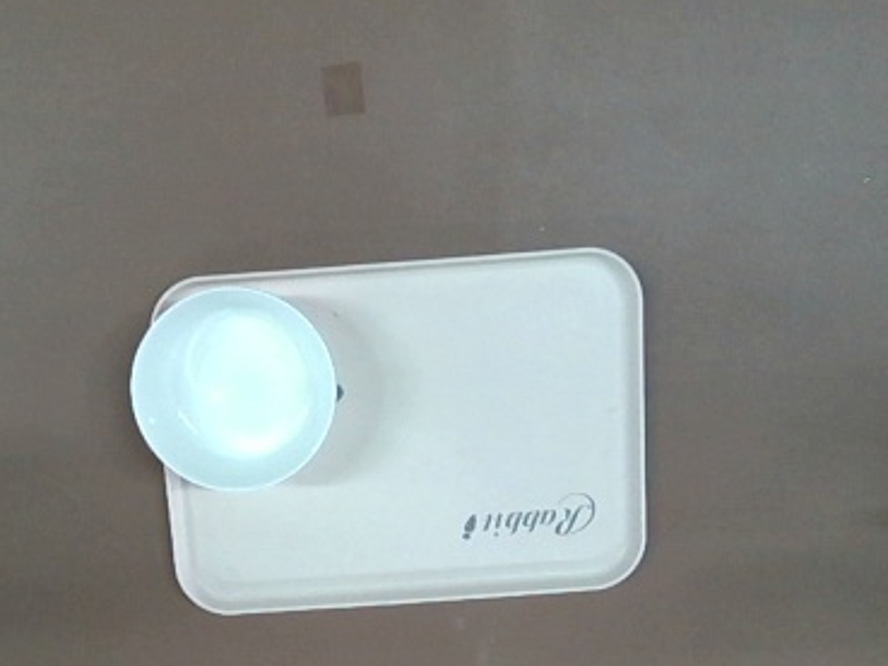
How wide is the white bowl at (232, 369), so I know how far to open the claw? Give it in centimetres. Number only.
12.0
